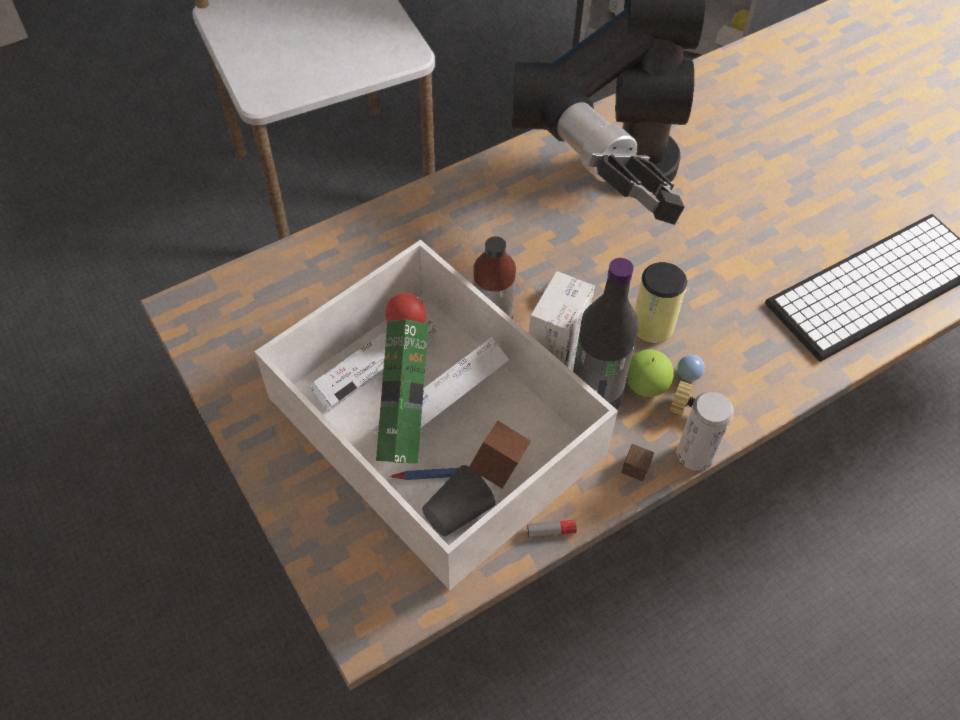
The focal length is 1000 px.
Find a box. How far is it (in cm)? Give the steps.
Pixel: (459, 380)
Opposite edges: (422, 407), (500, 348)
Span in the image = √((500 - 422)² + (407 - 348)²) = 98 px
True span ≈ 14.2 cm
Distance = focal length · true span / span in the image = 1000 · 14.2 / 98 = 144.9 cm
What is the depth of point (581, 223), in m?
1.669
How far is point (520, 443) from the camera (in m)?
1.319
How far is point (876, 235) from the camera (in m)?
1.661
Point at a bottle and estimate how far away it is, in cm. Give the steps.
Pixel: (608, 336)
Opposite edges: (581, 324), (635, 337)
Span in the image = √((635 - 581)² + (337 - 324)²) = 56 px
True span ≈ 7.3 cm
Distance = focal length · true span / span in the image = 1000 · 7.3 / 56 = 130.4 cm
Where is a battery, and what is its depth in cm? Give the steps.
Pixel: (551, 528)
Opposite edges: (527, 531), (576, 526)
Span in the image = √((576 - 527)² + (531 - 526)²) = 49 px
True span ≈ 6.6 cm
Distance = focal length · true span / span in the image = 1000 · 6.6 / 49 = 134.7 cm
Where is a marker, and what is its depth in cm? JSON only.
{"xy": [425, 474], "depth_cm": 138.8}
